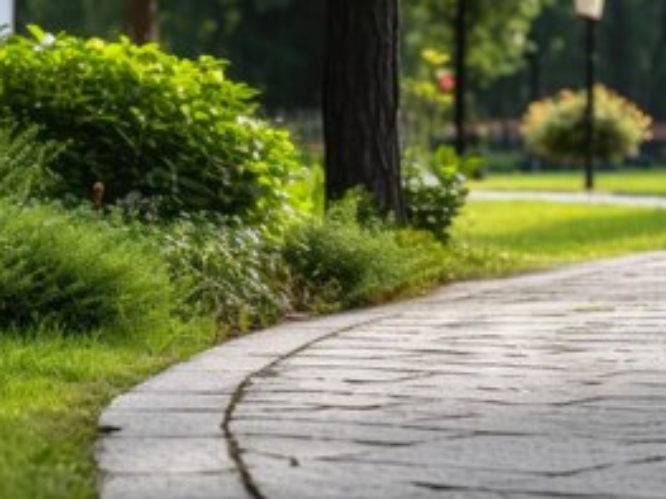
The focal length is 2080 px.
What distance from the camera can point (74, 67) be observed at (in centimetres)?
1093

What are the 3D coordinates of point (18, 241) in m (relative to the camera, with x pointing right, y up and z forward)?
(-1.24, 0.03, 8.24)

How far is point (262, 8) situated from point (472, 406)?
1675 inches

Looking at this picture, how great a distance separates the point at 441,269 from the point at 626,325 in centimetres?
320

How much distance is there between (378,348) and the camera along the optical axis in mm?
8000

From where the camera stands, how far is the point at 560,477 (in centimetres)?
523

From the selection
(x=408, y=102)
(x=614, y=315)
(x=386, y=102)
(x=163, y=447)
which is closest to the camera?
(x=163, y=447)

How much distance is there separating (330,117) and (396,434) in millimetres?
6637

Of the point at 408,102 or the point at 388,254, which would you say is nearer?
the point at 388,254

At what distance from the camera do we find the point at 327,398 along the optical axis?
654 centimetres

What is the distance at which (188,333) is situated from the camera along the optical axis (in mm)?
8371

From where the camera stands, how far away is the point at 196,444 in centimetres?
559

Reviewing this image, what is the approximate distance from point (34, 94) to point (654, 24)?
64.4 meters

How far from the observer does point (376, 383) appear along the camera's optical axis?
6.93 metres

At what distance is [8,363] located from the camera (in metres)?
7.05

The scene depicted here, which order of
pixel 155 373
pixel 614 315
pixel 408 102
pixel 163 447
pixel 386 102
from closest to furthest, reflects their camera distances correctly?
pixel 163 447 → pixel 155 373 → pixel 614 315 → pixel 386 102 → pixel 408 102

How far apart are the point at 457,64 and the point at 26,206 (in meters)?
29.9

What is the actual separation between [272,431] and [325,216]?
5.57m

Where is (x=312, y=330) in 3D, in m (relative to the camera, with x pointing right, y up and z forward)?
(-0.08, -0.34, 8.74)

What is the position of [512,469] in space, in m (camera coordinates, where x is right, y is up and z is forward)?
(0.46, -0.56, 5.33)

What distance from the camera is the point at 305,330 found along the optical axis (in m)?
8.74

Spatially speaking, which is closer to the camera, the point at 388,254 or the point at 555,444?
the point at 555,444

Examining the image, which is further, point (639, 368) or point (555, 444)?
point (639, 368)
